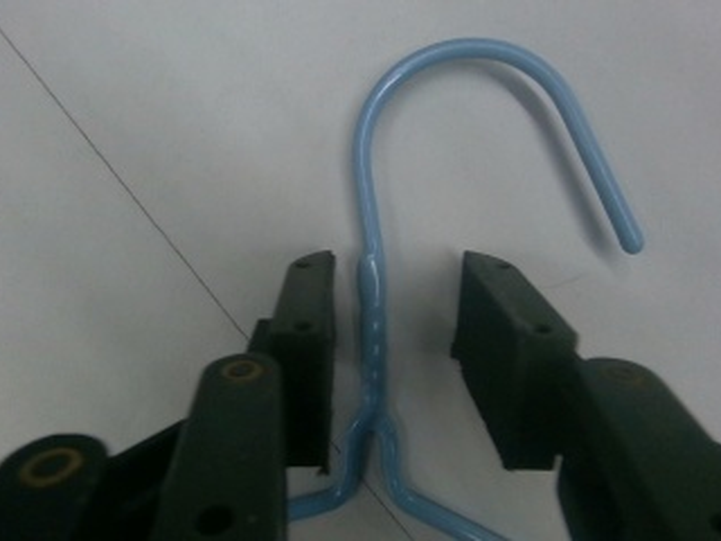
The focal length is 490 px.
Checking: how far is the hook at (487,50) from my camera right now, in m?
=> It's about 0.107 m away.
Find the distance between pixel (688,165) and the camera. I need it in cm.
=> Somewhere near 11.0 cm.
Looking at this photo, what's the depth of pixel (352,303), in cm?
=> Its depth is about 11.1 cm.
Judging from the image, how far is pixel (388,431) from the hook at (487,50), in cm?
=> Straight line: 8.6 cm.
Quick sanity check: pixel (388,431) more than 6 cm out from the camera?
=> yes
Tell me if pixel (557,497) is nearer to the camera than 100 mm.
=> yes
